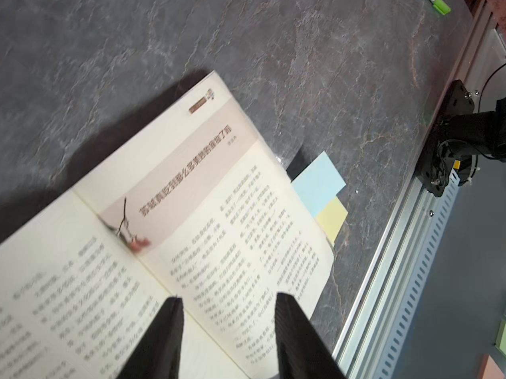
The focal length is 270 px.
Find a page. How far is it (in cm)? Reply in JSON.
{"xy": [204, 208], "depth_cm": 24.8}
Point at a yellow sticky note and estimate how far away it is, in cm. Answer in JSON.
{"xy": [329, 218], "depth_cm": 35.0}
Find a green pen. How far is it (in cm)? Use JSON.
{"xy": [438, 4], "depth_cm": 45.9}
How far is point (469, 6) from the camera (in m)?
0.543
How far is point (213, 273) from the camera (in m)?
0.250
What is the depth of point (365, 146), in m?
0.385
